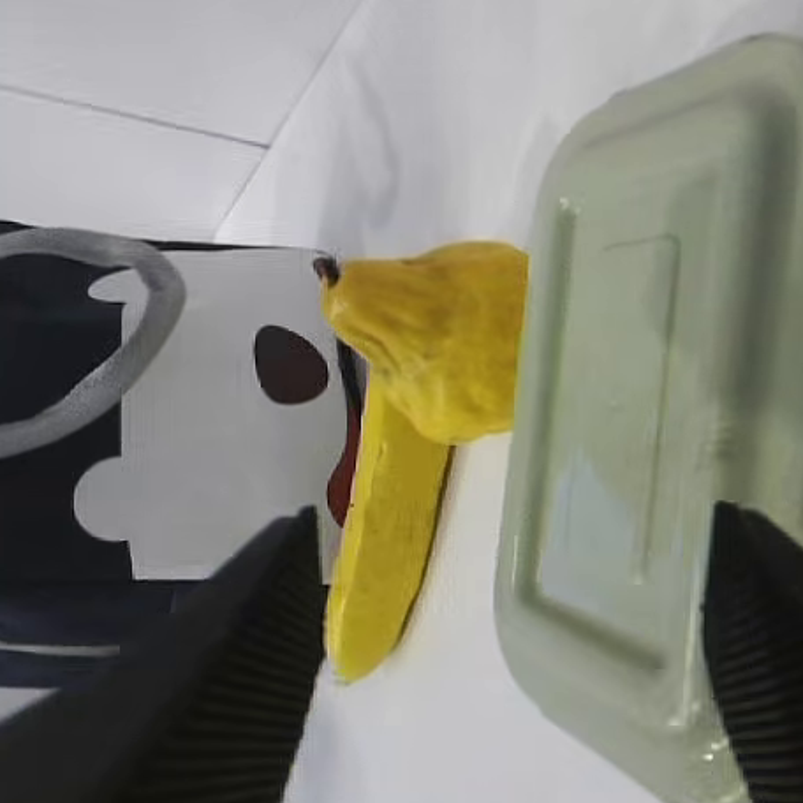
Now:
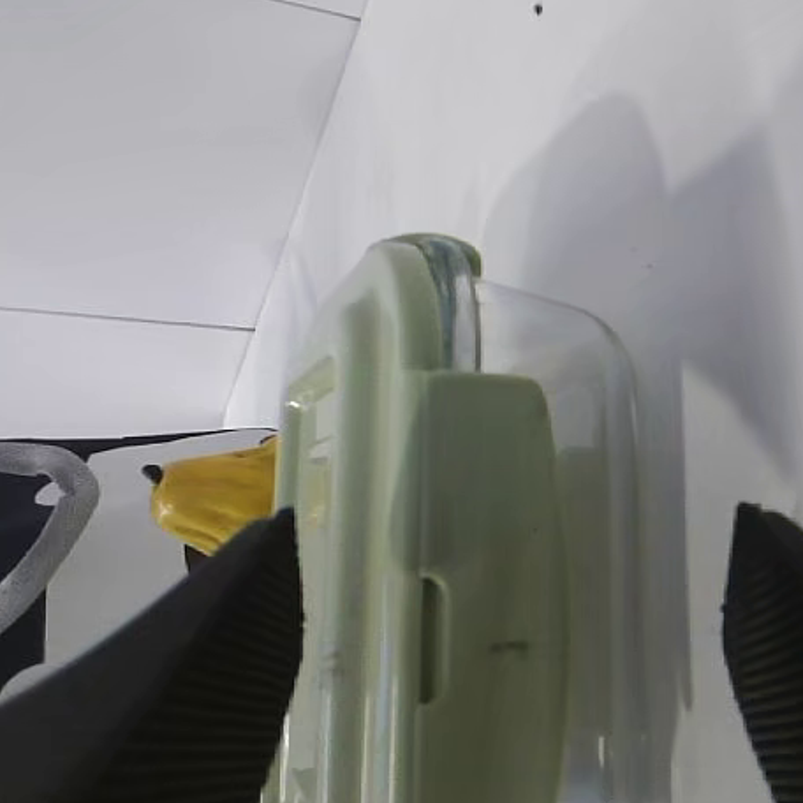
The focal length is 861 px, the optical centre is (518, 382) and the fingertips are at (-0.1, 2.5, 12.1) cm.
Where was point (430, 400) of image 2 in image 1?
out of view
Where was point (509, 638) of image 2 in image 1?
out of view
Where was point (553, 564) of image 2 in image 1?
out of view
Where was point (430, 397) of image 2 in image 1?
out of view
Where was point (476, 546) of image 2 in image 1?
out of view
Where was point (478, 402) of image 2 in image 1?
out of view
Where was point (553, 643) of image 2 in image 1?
out of view
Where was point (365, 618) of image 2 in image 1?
[763, 410]
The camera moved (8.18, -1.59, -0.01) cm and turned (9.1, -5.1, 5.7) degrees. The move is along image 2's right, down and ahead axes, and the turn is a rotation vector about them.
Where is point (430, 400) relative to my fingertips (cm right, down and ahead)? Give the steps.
Same point in image 1: out of view, so can't triangulate
Estimated depth ≈ 14.1 cm
Right of the camera = (x - centre x) × depth / focal length = (430 - 518) × 14.1 / 861 = -1.4 cm
Down from the camera = (y - centre y) × depth / focal length = (400 - 382) × 14.1 / 861 = 0.3 cm
From the fingertips = (right, down, depth) - fingertips = (-1.4, 0.3, 14.1) - (-0.1, 2.5, 12.1) = (-1.3, -2.2, 2.0) cm
Would the fingertips close on that exact spot? no
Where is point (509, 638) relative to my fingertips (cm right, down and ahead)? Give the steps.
Same point in image 1: out of view, so can't triangulate
Estimated depth ≈ 13.9 cm
Right of the camera = (x - centre x) × depth / focal length = (509 - 518) × 13.9 / 861 = -0.1 cm
Down from the camera = (y - centre y) × depth / focal length = (638 - 382) × 13.9 / 861 = 4.1 cm
From the fingertips = (right, down, depth) - fingertips = (-0.1, 4.1, 13.9) - (-0.1, 2.5, 12.1) = (0.0, 1.6, 1.8) cm
Would the fingertips close on that exact spot? no
